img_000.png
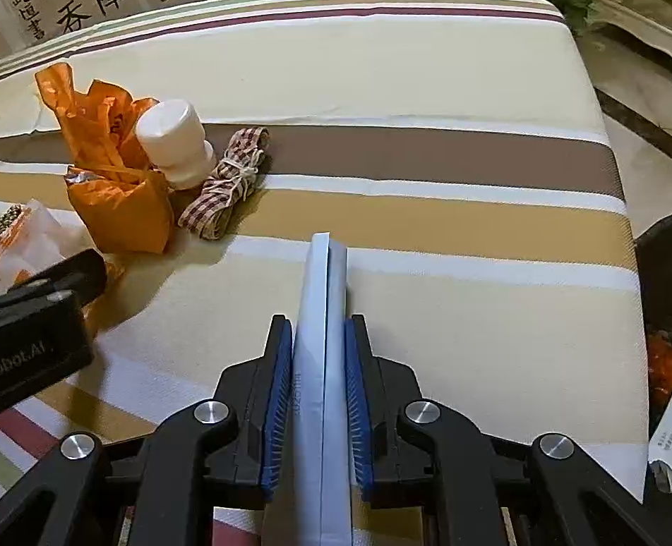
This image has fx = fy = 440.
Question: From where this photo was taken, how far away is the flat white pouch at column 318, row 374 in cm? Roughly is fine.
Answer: 11 cm

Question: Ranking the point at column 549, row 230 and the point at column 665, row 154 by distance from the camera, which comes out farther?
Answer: The point at column 665, row 154

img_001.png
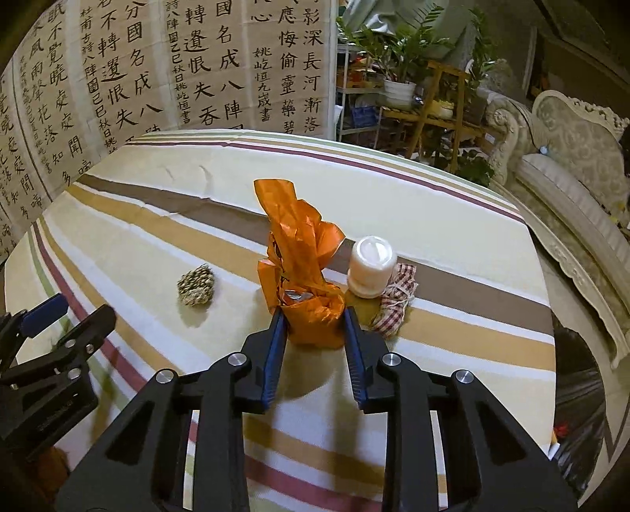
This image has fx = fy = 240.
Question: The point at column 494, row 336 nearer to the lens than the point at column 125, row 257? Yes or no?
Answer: Yes

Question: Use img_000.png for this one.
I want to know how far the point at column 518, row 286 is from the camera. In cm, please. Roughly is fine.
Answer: 13 cm

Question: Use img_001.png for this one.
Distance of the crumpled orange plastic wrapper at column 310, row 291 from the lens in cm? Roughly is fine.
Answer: 11 cm

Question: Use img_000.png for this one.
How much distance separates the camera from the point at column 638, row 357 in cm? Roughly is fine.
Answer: 11 cm

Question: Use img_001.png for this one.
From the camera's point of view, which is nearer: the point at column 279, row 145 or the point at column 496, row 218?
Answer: The point at column 496, row 218

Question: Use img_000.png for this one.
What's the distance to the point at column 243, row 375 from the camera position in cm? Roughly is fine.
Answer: 9 cm

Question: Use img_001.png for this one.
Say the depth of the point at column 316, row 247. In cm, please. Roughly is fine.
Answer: 11 cm

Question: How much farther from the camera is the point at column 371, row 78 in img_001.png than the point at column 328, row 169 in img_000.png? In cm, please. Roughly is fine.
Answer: 85 cm

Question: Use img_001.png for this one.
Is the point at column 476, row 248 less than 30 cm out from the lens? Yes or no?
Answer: Yes

